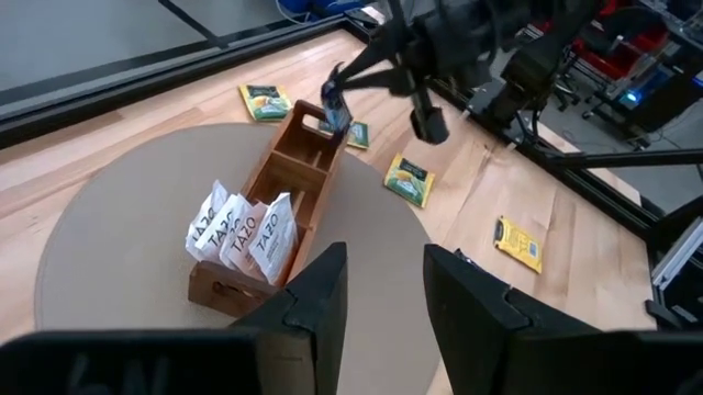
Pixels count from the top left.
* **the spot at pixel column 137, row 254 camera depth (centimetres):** 31
